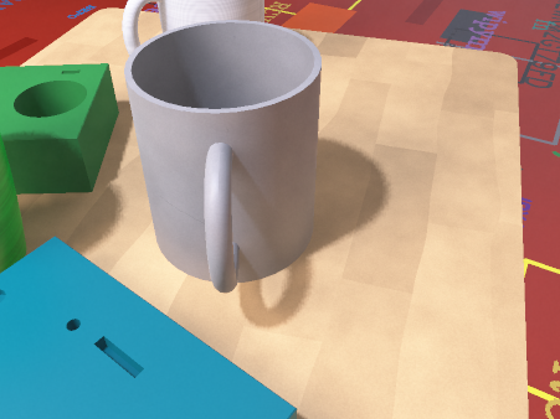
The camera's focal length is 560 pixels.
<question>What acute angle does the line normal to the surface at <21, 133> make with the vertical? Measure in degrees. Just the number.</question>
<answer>1</answer>
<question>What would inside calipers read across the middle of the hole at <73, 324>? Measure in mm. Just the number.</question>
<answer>6</answer>
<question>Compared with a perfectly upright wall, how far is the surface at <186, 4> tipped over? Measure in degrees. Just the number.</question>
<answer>1</answer>
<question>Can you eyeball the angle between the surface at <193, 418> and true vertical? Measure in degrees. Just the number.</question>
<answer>90</answer>
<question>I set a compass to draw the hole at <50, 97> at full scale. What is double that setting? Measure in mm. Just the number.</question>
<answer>43</answer>
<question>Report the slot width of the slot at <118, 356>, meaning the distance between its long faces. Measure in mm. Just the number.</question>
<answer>5</answer>
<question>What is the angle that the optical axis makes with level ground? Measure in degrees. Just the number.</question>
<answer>43</answer>
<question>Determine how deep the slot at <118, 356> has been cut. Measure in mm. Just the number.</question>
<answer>6</answer>
